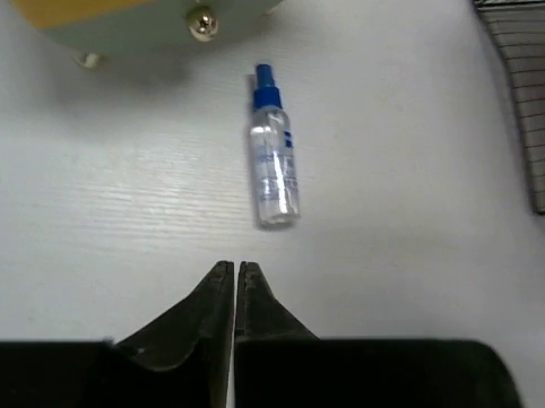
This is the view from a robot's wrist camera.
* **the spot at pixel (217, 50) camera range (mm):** 377
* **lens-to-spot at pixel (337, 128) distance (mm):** 392
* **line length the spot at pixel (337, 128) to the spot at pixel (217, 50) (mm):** 122
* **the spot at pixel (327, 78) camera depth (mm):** 399
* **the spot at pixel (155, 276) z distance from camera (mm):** 329
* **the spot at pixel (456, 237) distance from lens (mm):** 402
